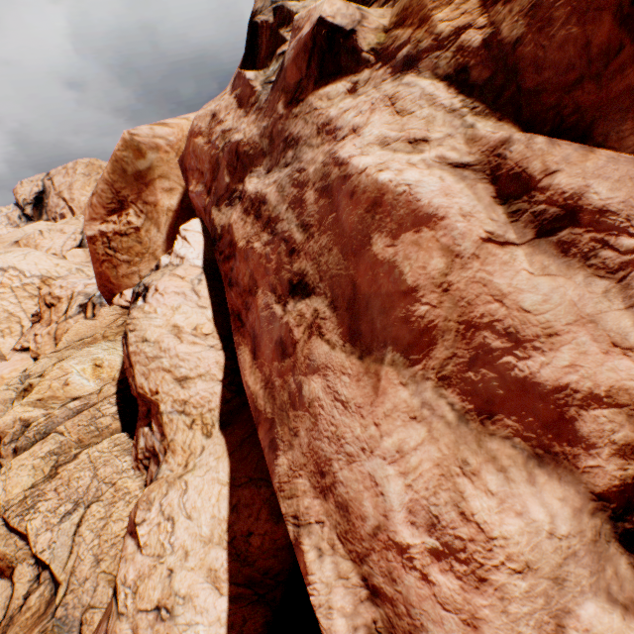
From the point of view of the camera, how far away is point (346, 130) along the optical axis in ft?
7.66

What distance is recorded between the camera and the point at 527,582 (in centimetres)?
117

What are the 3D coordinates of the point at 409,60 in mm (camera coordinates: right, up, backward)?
(636, 1759, -2178)

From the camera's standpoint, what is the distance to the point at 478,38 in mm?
1841

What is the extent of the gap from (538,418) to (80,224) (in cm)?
6304

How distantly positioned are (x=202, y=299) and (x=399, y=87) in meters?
2.82

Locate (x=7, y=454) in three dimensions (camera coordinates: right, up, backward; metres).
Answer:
(-4.14, -1.83, -4.23)

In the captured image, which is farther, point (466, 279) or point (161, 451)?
point (161, 451)

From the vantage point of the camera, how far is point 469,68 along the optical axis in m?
1.87

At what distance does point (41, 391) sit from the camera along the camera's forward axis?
4.38m

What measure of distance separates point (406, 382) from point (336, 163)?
1.54 metres

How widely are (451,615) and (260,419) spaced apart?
5.28ft

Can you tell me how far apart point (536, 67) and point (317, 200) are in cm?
139

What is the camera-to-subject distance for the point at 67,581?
3.36m

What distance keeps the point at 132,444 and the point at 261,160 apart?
145 inches

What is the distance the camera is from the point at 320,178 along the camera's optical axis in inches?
91.8

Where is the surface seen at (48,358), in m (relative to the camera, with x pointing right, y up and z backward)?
(-4.49, -0.69, -5.29)

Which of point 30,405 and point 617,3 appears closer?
point 617,3

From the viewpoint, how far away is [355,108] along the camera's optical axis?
2354mm

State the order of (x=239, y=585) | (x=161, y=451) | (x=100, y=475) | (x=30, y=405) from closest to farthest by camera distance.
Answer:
(x=239, y=585) → (x=161, y=451) → (x=100, y=475) → (x=30, y=405)

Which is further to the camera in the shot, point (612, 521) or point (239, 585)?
point (239, 585)

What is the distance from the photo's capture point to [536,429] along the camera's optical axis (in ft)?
4.24

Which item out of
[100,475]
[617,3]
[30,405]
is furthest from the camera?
[30,405]
